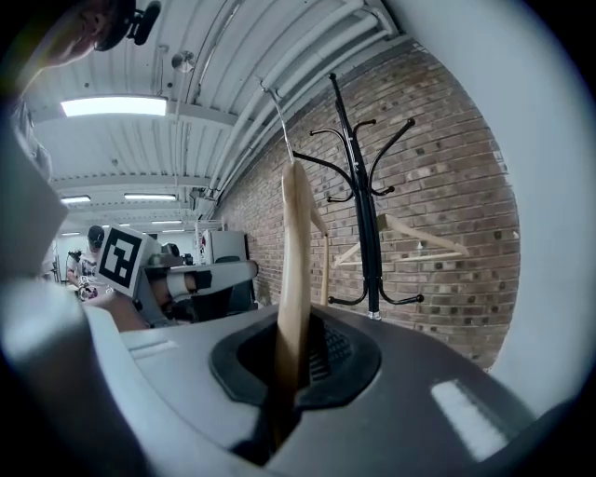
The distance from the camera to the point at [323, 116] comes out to 0.913 meters.
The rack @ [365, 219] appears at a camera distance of 0.374 meters.
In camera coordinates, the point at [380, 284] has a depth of 0.360 meters.
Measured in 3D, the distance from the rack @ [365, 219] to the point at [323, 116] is 1.046 meters.
